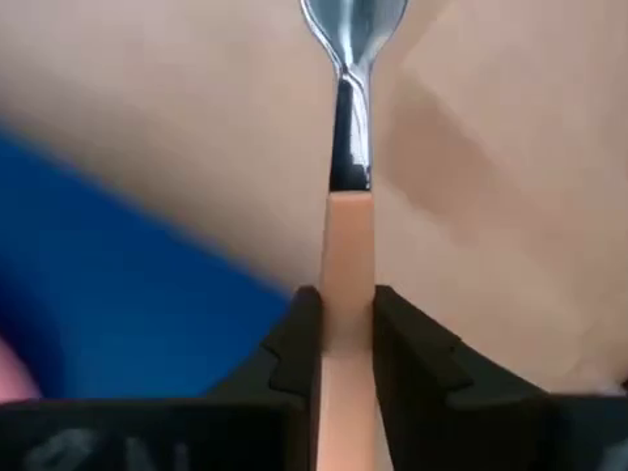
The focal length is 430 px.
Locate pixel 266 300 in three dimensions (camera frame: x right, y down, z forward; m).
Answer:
(-0.023, 0.031, 0.206)

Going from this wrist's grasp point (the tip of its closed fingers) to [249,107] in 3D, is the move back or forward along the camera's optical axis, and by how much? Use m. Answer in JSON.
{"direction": "forward", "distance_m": 0.064}

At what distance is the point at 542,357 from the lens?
0.830 ft

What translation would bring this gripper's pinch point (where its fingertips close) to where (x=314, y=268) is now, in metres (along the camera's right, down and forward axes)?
(-0.009, -0.002, 0.096)

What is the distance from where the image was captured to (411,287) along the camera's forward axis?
21.8 centimetres

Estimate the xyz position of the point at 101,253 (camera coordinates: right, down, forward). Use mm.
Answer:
(-92, 8, 182)

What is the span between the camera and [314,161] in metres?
0.186

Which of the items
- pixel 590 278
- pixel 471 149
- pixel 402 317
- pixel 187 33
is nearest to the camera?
pixel 402 317

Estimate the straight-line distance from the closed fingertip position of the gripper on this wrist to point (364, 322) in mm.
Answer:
16

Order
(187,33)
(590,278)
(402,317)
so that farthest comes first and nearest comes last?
(590,278) → (187,33) → (402,317)

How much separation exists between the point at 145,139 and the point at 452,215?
0.143 meters

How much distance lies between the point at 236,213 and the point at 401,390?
0.126m

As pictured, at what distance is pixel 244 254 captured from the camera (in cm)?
19.6

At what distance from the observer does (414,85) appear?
18.1 centimetres

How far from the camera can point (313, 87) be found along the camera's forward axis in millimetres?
174

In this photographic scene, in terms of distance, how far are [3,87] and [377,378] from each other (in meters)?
0.168

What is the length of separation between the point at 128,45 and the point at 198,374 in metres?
0.153

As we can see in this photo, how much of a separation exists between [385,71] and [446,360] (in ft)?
0.461

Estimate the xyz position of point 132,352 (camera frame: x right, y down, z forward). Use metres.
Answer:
(-0.087, 0.056, 0.202)

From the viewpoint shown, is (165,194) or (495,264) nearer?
(165,194)

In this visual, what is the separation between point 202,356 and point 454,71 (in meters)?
0.176

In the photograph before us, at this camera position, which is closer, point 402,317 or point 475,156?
point 402,317

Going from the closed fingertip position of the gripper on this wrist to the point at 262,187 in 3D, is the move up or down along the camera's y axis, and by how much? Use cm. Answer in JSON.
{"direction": "up", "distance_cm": 3.9}

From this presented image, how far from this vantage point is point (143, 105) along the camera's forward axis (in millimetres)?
166

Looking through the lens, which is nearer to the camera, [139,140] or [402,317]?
[402,317]

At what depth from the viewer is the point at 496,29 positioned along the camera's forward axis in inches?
7.01

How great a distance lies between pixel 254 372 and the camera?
6.3 cm
